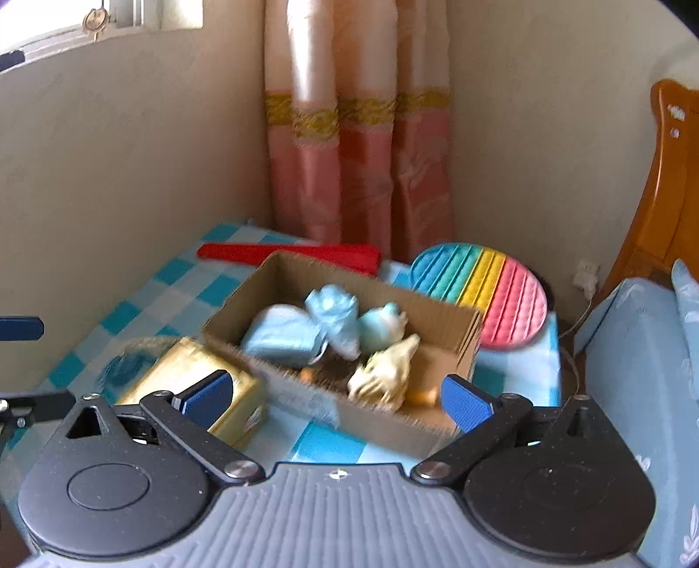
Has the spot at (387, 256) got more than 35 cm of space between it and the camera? Yes
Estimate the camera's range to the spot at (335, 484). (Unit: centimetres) ~5.1 cm
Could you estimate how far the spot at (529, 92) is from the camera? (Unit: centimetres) ~66.5 cm
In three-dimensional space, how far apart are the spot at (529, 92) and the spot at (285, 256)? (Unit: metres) ~0.868 m
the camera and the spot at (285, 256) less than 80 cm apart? Yes
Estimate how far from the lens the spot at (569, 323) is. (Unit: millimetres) ~983 mm
